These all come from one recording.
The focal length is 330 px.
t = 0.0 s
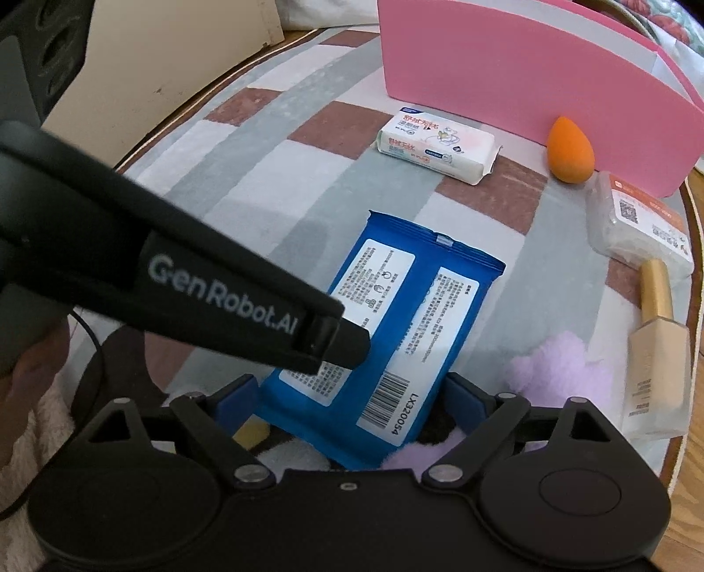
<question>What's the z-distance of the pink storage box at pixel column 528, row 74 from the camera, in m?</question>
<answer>0.170</answer>
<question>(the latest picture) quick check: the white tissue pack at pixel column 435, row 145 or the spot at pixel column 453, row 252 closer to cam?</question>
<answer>spot at pixel column 453, row 252</answer>
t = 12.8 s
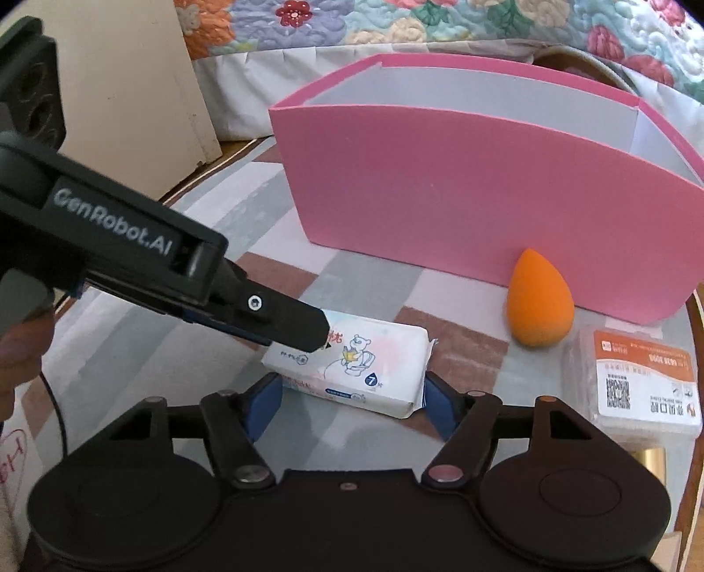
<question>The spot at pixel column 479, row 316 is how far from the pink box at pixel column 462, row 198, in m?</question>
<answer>0.070</answer>
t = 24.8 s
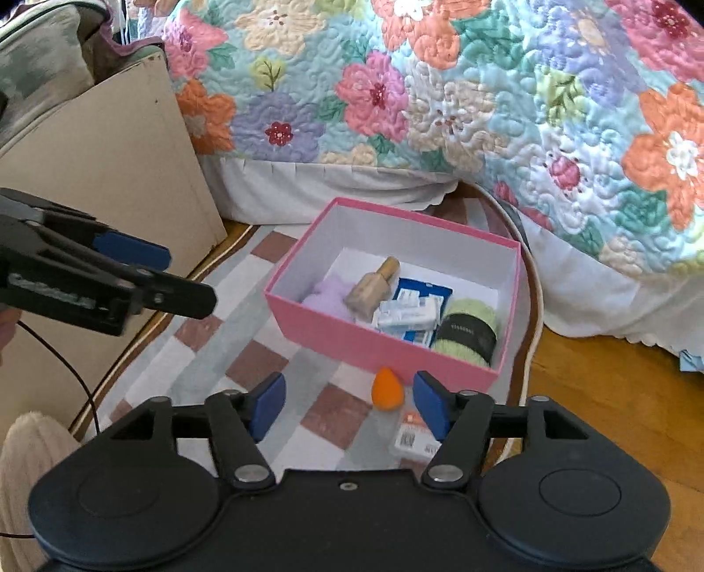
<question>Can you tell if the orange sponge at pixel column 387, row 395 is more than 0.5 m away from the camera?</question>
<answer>No</answer>
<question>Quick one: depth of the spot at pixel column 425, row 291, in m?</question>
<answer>0.473</answer>
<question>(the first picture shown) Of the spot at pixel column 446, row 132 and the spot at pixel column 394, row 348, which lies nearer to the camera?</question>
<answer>spot at pixel column 394, row 348</answer>
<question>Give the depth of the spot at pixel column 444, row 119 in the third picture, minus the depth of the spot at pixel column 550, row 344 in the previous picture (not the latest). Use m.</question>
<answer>0.208</answer>
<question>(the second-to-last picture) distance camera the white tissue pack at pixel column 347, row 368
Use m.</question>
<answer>0.134</answer>
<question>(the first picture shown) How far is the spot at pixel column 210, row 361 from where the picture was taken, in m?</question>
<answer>0.173</answer>
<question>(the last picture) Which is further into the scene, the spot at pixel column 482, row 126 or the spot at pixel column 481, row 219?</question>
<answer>spot at pixel column 481, row 219</answer>
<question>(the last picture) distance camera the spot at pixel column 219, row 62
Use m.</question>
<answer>0.384</answer>
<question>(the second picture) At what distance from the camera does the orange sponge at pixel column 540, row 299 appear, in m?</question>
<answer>0.146</answer>
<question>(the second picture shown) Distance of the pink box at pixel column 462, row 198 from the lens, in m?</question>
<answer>0.158</answer>
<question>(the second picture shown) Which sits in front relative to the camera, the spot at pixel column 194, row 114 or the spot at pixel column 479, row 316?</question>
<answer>spot at pixel column 479, row 316</answer>
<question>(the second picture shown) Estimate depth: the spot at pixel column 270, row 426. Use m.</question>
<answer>0.158</answer>
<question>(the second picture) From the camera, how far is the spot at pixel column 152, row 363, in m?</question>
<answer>0.190</answer>
